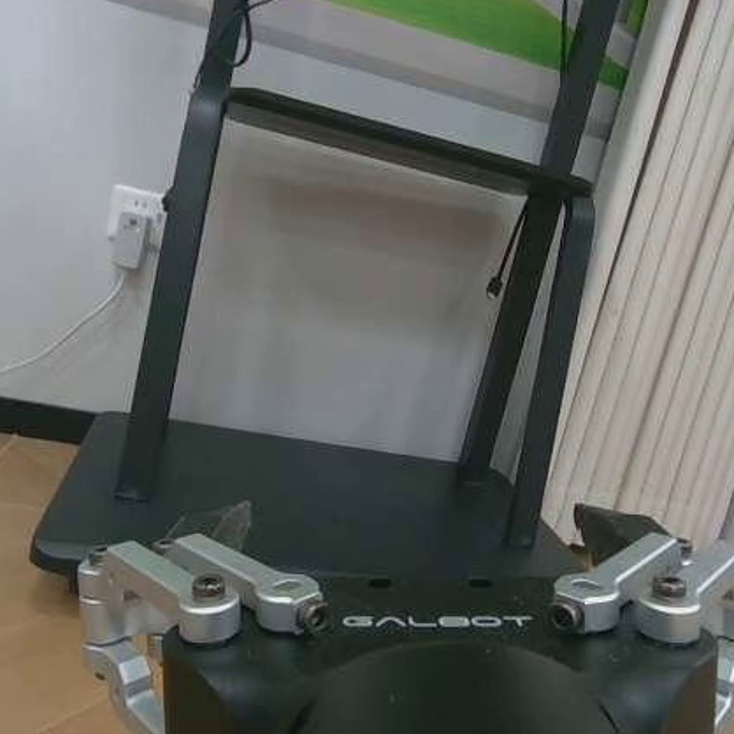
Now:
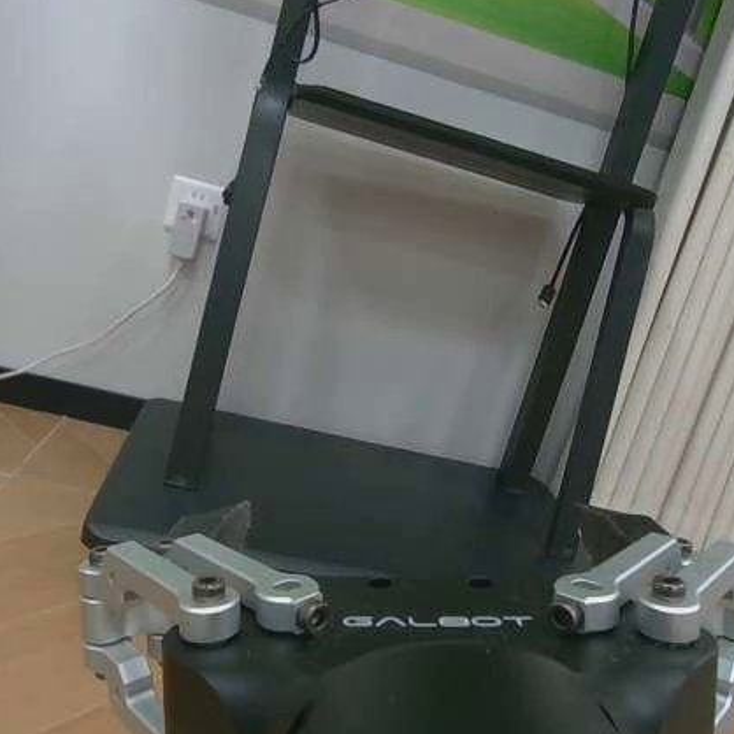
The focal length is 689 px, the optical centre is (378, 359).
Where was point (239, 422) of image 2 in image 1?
[194, 430]
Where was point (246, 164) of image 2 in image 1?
[183, 169]
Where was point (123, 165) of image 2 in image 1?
[61, 177]
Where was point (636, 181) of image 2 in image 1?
[575, 172]
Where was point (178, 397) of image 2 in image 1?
[126, 409]
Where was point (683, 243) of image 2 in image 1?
[625, 230]
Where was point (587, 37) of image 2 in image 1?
[521, 31]
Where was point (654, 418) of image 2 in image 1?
[606, 404]
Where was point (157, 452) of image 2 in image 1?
[108, 465]
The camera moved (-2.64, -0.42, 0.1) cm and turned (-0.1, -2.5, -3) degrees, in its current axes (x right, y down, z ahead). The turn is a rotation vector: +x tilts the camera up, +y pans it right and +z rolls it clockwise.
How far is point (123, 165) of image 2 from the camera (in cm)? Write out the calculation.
Same point in image 1: (61, 177)
Lens distortion: small
Without the rotation = (61, 177) rotated by (0.1, 2.5, 3) degrees = (106, 164)
Parallax in x = 106 − 123 = -17 px
Pixels from centre = 106 − 378 = -272 px
Depth = (focal length × move right − pixels from centre × move ahead) ÷ parallax = (689 × (-2.64) − (-272) × 0.1) ÷ (-17) = (-1818.96 − (-27.2)) ÷ (-17) = -1791.76 ÷ (-17) = 105.4 cm
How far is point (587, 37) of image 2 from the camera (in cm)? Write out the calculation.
Same point in image 1: (521, 31)
Lens distortion: small
Without the rotation = (521, 31) rotated by (0.1, 2.5, 3) degrees = (570, 35)
Parallax in x = 570 − 587 = -17 px
Pixels from centre = 570 − 378 = 192 px
Depth = (focal length × move right − pixels from centre × move ahead) ÷ parallax = (689 × (-2.64) − 192 × 0.1) ÷ (-17) = (-1818.96 − 19.2) ÷ (-17) = -1838.16 ÷ (-17) = 108.1 cm
